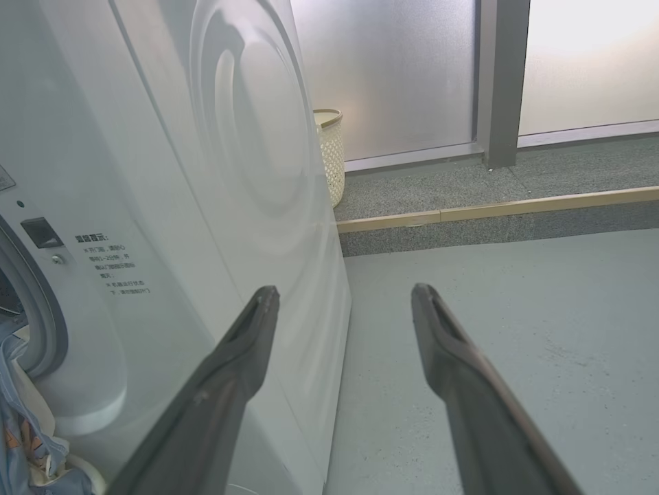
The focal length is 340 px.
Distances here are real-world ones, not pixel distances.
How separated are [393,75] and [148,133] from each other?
968 millimetres

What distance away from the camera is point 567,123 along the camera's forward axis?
40.53 inches

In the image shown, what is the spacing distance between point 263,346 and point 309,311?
1.316 feet

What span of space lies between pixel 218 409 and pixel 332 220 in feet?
1.974

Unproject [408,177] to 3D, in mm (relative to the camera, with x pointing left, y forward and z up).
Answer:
(-259, 1100, 231)

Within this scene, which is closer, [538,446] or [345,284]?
[538,446]

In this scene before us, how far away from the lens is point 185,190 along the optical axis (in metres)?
0.233

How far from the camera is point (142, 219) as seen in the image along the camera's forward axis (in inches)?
7.92

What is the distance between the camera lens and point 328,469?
529 mm

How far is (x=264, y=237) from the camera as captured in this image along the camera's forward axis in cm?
35.3

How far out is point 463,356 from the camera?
81 millimetres

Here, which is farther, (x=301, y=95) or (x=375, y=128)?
(x=375, y=128)

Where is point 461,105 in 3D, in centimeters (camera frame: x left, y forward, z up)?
(-41.2, 103.2, 44.4)

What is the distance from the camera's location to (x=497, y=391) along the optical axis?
7.2 cm

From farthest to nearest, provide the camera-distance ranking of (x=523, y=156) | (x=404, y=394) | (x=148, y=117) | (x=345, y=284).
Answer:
(x=523, y=156) > (x=345, y=284) > (x=404, y=394) > (x=148, y=117)

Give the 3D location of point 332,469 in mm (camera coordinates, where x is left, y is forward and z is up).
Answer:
(-4, 529, -350)

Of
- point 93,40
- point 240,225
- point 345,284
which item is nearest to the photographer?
point 93,40

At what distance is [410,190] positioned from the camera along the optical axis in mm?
1020

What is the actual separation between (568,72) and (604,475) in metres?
1.033

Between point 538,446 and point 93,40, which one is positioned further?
point 93,40

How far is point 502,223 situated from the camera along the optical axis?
35.27 inches

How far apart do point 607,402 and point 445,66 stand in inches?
36.17

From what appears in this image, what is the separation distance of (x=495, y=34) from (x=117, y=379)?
105.7 cm
